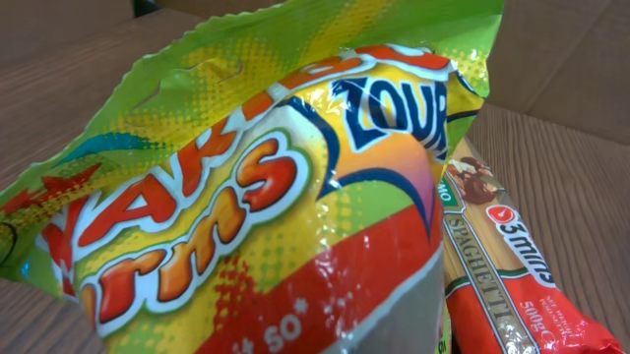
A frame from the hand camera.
Q1. What two moves in the plane normal to the approach direction would put the TCP in line with the packet seen at <528, 321>?
A1. 11.4 cm right, 7.1 cm down

Q2. Robot, how far forward along the tool axis is the packet seen at <528, 321> from your fingertips?
A2. Approximately 4.7 cm

